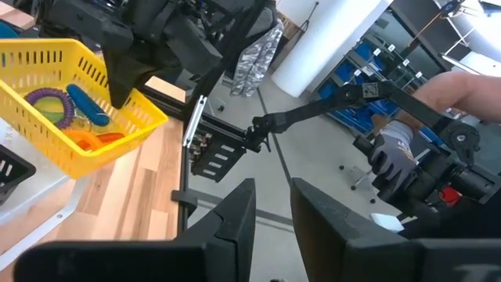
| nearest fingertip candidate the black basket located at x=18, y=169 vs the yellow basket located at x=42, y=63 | the black basket |
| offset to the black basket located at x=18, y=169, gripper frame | left by 22.3 cm / down by 4.5 cm / forward by 10.9 cm |
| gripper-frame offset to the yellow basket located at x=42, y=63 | left by 24.7 cm / up by 4.4 cm / forward by 19.8 cm |
